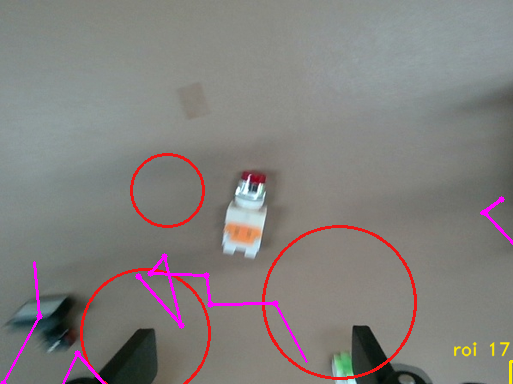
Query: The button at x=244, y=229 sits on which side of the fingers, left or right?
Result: Left
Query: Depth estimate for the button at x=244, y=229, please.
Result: Around 0.317 meters
